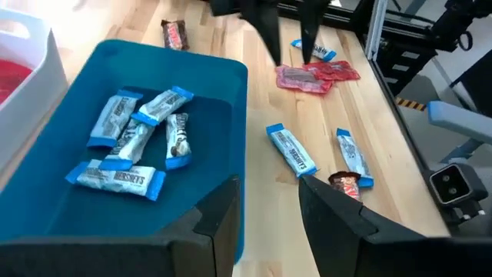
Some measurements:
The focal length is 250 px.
Which direction, right or left, would a robot push the blue tray at pixel [50, 207] to get it to the dark brown candy bar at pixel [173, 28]? Format: JSON
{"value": "right"}
Imagine the robot picked up the blue tray at pixel [50, 207] and placed it at the dark brown candy bar. Would it have moved the object closer to the camera or farther from the camera? Format: JSON
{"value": "farther"}
Considering only the image's vertical axis, to reach the blue tray at pixel [50, 207], which way does the dark brown candy bar need to move? Format: JSON
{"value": "down"}
